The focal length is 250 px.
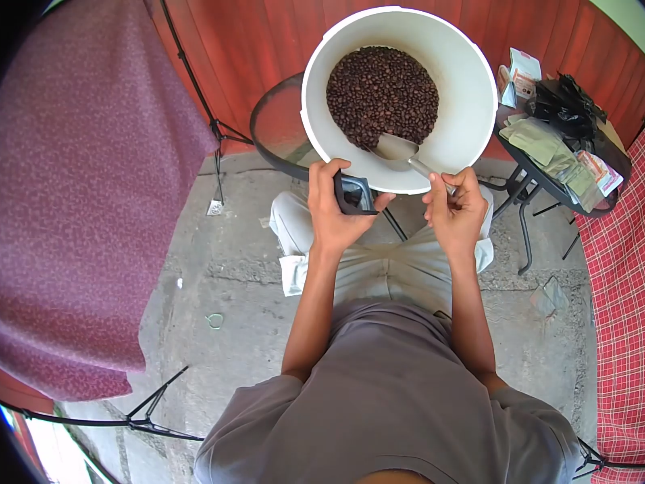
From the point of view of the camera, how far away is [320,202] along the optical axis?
301mm

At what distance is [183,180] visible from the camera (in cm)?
97.0

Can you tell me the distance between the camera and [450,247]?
0.273 metres

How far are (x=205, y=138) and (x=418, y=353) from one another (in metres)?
1.244

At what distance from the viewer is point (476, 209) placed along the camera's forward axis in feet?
0.798

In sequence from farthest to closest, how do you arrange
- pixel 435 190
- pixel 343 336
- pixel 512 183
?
pixel 512 183 → pixel 343 336 → pixel 435 190

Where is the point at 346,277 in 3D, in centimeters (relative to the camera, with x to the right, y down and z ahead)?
(4.7, 7.0, 47.8)

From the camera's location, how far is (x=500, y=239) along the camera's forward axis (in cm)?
100.0

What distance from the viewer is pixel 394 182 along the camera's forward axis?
0.326 m

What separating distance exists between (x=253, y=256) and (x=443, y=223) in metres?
1.038

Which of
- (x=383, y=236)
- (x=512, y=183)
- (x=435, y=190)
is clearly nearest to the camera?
(x=435, y=190)

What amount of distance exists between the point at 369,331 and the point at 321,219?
18.1 centimetres

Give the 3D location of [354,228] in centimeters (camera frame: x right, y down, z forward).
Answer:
(4.2, -1.8, 32.3)

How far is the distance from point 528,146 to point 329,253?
526mm

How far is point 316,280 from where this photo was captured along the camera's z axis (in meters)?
0.351

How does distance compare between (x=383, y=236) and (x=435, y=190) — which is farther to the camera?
(x=383, y=236)

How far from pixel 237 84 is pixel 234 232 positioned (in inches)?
31.26

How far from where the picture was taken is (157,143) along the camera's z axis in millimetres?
762

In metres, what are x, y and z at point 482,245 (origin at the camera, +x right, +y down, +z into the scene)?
(0.378, 0.008, 0.501)

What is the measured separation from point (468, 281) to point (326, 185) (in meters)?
0.219

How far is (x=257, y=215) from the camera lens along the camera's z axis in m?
1.273
